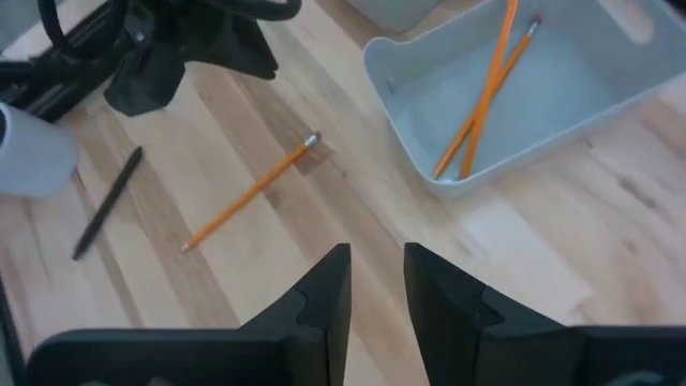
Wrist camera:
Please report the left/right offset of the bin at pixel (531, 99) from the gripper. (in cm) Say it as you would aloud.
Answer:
Right: sixteen centimetres.
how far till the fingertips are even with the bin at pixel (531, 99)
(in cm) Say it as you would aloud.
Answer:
Twenty-three centimetres.
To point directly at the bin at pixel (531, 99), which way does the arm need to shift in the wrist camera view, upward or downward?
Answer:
Up.
